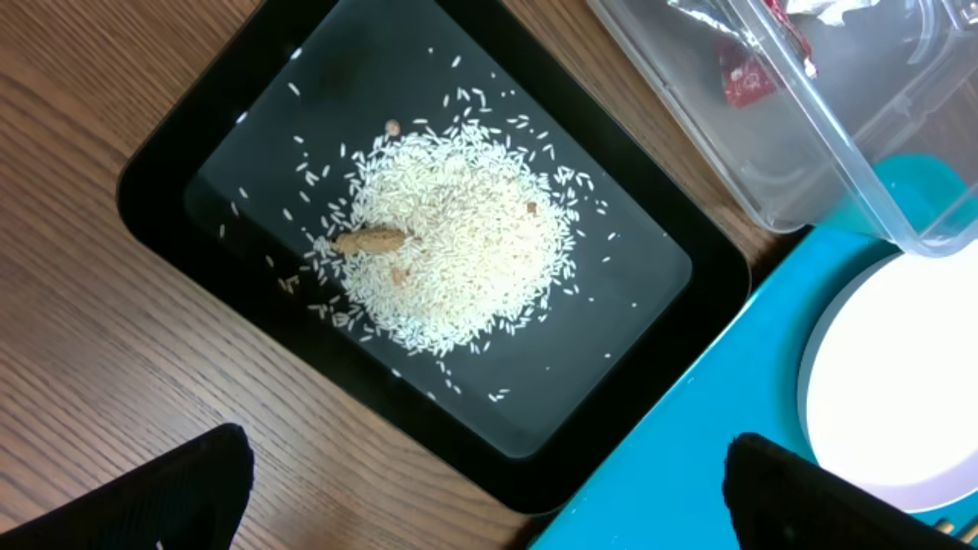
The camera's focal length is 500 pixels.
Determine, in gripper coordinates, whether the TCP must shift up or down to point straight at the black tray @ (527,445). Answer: The gripper should go down.
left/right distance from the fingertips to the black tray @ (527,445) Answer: 2.4 cm right, approximately.
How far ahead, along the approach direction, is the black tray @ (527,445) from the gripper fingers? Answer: It's 15.8 cm.
